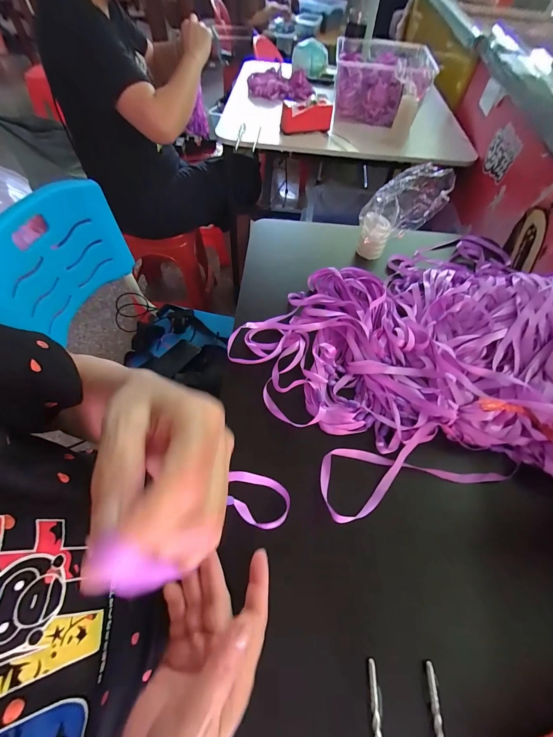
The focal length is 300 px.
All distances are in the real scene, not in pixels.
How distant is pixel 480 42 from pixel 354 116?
622mm

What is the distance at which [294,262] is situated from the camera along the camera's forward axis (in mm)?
731

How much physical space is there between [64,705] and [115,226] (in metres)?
0.825

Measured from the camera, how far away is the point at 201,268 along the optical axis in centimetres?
165.6

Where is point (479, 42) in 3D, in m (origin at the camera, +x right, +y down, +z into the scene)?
(0.796, -1.275, 1.173)

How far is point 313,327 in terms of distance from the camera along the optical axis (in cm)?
43.8

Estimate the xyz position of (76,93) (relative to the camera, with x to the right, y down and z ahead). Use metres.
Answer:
(-0.600, -0.825, 0.901)

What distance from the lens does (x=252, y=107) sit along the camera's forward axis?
122.4 centimetres

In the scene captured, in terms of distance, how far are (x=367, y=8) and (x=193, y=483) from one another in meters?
1.863

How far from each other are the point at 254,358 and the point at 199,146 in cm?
159.0

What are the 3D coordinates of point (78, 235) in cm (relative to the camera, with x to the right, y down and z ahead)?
(-43.1, -29.0, 65.1)

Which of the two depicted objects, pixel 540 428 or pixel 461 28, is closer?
pixel 540 428

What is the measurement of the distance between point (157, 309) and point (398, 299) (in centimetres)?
72.2

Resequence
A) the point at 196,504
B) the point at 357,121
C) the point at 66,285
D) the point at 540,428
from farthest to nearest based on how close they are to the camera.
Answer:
the point at 357,121 > the point at 66,285 > the point at 540,428 > the point at 196,504

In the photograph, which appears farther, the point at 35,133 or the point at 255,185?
the point at 35,133

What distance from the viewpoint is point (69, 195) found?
60.3 cm

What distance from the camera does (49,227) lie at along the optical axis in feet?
1.970

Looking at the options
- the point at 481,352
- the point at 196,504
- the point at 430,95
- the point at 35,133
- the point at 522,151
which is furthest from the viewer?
the point at 35,133

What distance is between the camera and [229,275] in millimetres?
1693

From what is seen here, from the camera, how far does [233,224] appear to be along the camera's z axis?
50.03 inches

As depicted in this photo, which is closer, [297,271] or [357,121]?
[297,271]

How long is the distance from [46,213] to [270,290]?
495mm

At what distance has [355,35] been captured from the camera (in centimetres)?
121.2
